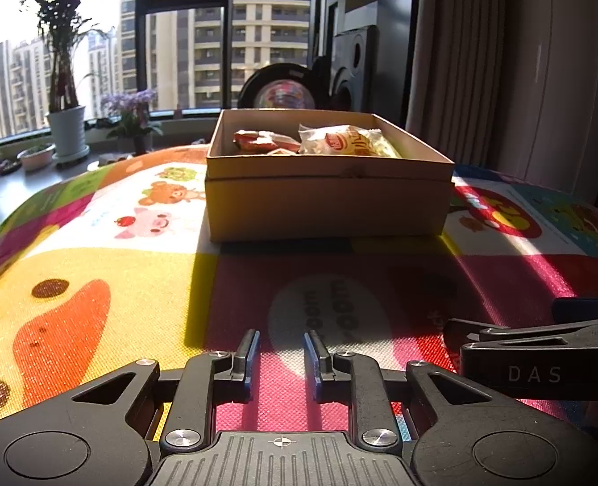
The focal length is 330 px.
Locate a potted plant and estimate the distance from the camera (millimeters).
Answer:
(66, 131), 1867 millimeters

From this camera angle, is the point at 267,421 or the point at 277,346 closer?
the point at 267,421

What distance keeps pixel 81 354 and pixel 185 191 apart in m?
0.207

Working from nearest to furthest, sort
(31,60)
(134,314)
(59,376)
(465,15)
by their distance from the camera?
(59,376) → (134,314) → (465,15) → (31,60)

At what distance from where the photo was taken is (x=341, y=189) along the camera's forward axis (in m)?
0.227

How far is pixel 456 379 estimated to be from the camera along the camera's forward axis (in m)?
0.079

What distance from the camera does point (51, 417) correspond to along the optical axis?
5.2 cm

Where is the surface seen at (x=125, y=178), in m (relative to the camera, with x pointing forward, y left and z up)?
(0.378, 0.218, 0.085)

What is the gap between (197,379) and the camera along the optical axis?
0.267 feet

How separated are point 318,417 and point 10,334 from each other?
18.4 cm

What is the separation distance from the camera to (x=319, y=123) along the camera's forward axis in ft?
1.162

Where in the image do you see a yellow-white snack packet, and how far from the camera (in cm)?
(342, 141), 25.9 cm

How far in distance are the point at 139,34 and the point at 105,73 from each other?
41.0cm

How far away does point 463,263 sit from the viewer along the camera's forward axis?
0.241 metres

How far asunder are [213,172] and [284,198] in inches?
1.96

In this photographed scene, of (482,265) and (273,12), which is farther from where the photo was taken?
(273,12)

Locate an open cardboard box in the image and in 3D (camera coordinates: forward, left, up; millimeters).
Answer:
(325, 202), at (230, -18, 28)

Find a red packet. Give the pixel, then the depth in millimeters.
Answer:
(262, 141), 311 millimeters

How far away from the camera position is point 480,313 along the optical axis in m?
0.194

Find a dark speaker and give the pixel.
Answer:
(354, 68)

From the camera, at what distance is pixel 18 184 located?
173.4 centimetres

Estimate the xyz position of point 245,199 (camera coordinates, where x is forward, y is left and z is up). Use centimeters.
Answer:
(21.8, 3.5, 2.9)

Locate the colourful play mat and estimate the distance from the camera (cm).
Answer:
(101, 278), 19.5 cm
